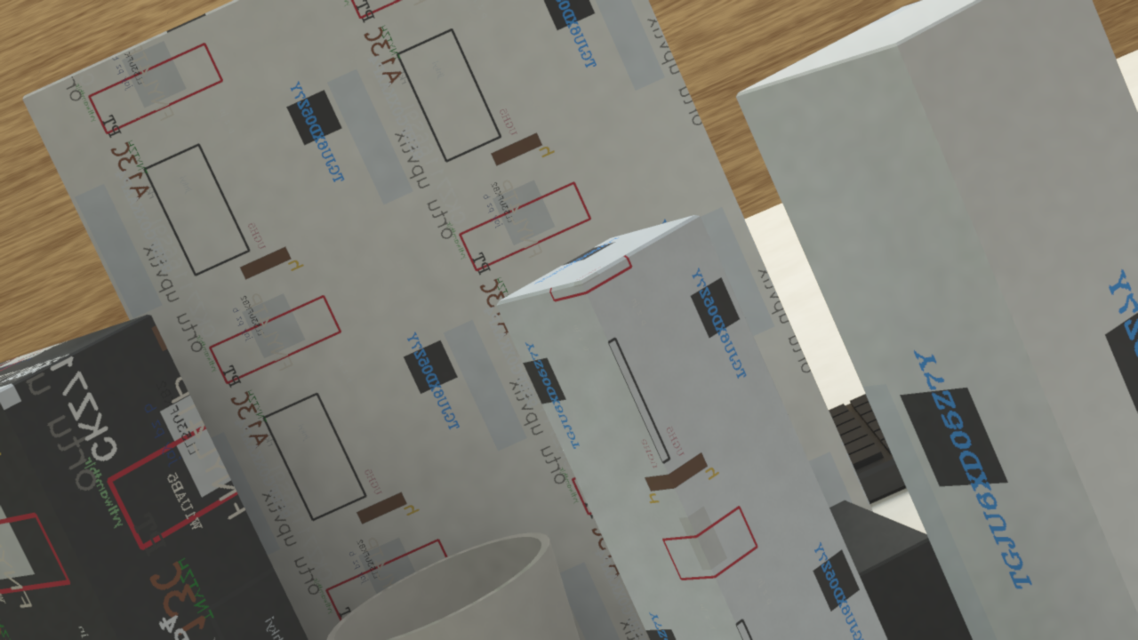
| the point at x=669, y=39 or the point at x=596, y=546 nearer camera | The point at x=596, y=546. |
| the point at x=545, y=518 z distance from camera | 81.2cm. |
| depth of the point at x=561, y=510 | 81.2cm. |
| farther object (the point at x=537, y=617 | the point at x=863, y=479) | The point at x=863, y=479. |
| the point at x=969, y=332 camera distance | 61.6cm. |
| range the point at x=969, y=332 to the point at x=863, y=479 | 34.6cm. |
